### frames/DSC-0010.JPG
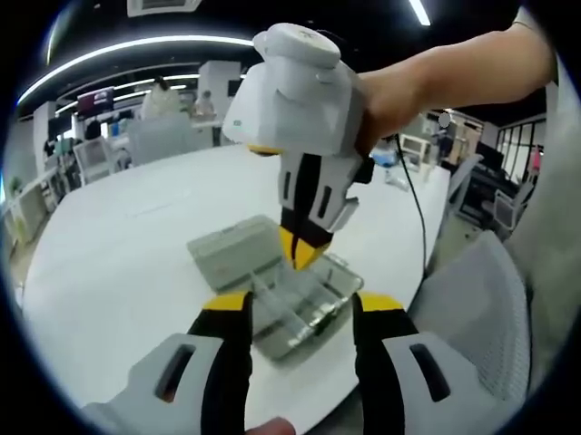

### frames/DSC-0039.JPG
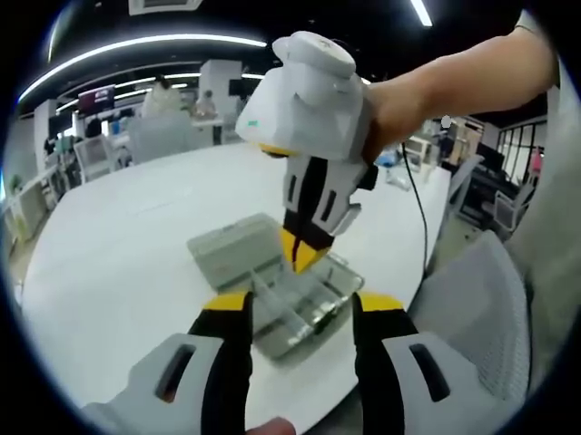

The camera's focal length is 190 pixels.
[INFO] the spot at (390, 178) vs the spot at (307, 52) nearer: the spot at (307, 52)
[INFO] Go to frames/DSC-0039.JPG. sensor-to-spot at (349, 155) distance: 11.3 centimeters
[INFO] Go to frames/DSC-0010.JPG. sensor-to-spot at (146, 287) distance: 22.7 centimeters
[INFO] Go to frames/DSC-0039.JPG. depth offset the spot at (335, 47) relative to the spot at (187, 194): -43.8 centimeters
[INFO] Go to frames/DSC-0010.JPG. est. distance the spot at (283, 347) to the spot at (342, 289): 12.1 centimeters
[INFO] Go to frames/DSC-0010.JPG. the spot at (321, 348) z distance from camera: 19.7 centimeters
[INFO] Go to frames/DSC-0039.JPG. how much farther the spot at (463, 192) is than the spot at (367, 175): 187.3 centimeters
